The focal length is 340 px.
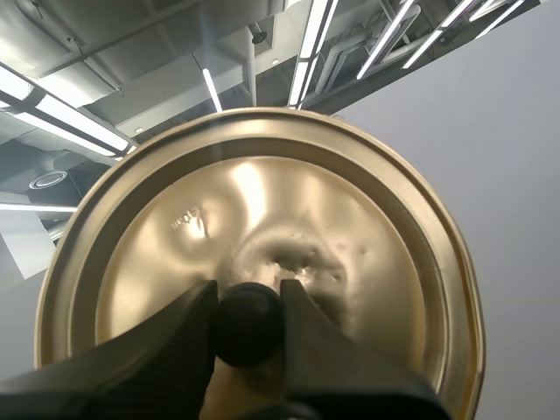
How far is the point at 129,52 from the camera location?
214.2 cm

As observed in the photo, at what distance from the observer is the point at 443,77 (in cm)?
47.5

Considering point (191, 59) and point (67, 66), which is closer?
point (67, 66)

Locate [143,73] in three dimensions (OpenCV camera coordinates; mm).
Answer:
(-1004, -961, 2384)

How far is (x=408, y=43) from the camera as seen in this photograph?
11.809 feet

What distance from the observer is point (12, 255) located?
84.80 inches

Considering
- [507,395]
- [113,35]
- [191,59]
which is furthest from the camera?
[191,59]

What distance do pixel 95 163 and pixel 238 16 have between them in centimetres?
195.1

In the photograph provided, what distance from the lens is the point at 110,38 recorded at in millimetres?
1999

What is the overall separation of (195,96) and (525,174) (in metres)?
3.06

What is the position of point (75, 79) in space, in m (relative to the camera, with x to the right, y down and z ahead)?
(-1.372, -0.848, 2.194)

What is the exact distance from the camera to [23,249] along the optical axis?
2.26 metres

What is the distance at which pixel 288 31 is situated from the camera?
2.83 m

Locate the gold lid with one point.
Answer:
(262, 210)

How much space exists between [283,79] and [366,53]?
90.5cm

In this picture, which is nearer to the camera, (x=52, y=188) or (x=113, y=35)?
(x=113, y=35)

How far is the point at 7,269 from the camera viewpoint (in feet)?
7.06

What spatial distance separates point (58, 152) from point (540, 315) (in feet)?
10.92
